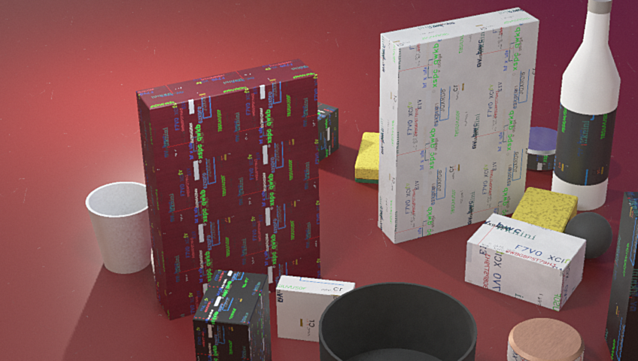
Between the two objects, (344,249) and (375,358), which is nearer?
(375,358)

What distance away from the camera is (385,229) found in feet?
5.187

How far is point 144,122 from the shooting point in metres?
1.318

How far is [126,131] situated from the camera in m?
1.860

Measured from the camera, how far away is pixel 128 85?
6.591 feet

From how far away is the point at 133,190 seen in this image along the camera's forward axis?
1530 mm

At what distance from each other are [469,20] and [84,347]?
62.8 cm

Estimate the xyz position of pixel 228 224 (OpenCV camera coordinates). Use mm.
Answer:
(-108, 53, 1395)

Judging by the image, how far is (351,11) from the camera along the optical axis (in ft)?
7.506

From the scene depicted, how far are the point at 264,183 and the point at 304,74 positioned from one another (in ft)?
0.464

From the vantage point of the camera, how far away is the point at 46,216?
1.639 metres

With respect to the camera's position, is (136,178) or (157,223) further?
(136,178)

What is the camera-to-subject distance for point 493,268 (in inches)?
57.19

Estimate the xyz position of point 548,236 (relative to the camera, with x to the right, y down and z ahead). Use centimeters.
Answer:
(28.7, 7.0, 146.2)

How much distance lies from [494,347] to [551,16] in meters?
1.050

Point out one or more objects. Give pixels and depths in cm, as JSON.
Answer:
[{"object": "cup", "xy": [122, 232], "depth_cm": 147.0}, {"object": "box", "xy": [231, 179], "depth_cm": 136.7}]

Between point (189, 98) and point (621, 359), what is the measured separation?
22.25 inches
